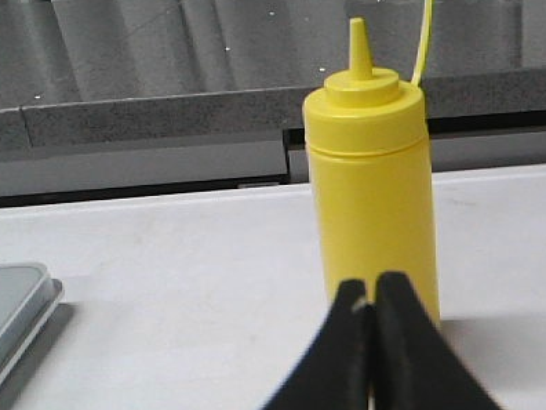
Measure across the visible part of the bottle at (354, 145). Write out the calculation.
Physical size ≈ 6.1 cm
Edges: (304, 145), (428, 147)
Apparent size = sqrt((428 - 304)^2 + (147 - 145)^2) = 124 px
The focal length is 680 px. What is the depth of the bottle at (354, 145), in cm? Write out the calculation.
Depth = focal length * physical size / apparent size = 680 * 6.1 / 124 = 33.5 cm
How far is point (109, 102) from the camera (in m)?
0.603
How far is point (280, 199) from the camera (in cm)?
61.2
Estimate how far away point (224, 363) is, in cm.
41.0
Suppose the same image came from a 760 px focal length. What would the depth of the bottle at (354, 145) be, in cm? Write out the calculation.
Depth = focal length * physical size / apparent size = 760 * 6.1 / 124 = 37.4 cm
